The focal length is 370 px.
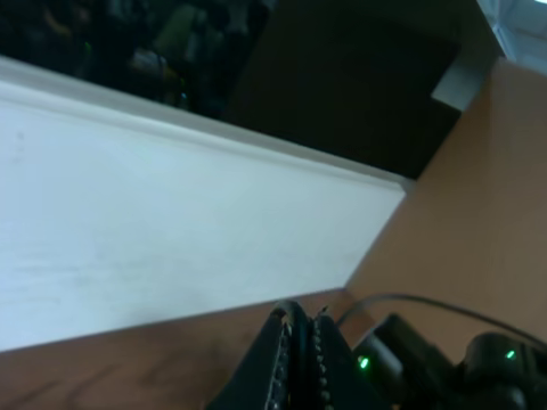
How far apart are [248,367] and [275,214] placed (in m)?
0.643

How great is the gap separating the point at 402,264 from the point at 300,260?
0.314 meters

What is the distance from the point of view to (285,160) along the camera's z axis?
639 mm

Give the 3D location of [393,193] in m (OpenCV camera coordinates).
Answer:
(0.323, -0.032, 0.972)

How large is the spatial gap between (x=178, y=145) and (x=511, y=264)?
75.3cm

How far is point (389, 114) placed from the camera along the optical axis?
0.891m

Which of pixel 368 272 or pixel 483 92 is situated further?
pixel 368 272

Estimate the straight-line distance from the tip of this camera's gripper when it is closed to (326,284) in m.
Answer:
0.989

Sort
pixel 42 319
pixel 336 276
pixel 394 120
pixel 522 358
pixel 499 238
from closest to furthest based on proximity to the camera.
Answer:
pixel 522 358, pixel 42 319, pixel 499 238, pixel 394 120, pixel 336 276

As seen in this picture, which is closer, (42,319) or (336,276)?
(42,319)

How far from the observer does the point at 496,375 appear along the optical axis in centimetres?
26.7

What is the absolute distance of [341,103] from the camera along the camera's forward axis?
78.0 centimetres

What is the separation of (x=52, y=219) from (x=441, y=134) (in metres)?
0.980

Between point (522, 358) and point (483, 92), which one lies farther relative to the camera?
point (483, 92)

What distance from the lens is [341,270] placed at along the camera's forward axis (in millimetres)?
1061

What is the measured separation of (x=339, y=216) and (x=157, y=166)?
49.0 centimetres

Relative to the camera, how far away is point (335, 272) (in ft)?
3.425

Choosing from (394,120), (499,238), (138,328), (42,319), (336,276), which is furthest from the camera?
(336,276)

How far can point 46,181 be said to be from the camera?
0.419 m

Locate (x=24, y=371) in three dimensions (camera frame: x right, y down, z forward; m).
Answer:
(-0.328, 0.221, 0.510)

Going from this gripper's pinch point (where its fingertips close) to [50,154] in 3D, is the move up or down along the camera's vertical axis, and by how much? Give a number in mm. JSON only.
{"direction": "up", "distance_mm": 87}

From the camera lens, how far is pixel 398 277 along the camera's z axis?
39.26 inches

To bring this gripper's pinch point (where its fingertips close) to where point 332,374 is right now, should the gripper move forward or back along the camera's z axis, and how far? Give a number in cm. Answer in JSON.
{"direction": "back", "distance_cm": 3.3}

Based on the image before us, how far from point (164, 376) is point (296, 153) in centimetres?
43.3

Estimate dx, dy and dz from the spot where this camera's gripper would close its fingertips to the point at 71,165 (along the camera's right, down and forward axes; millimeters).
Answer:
(-230, -77, 331)

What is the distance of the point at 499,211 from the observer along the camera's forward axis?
0.812 meters

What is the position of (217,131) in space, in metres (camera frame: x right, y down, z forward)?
(-0.080, -0.105, 0.538)
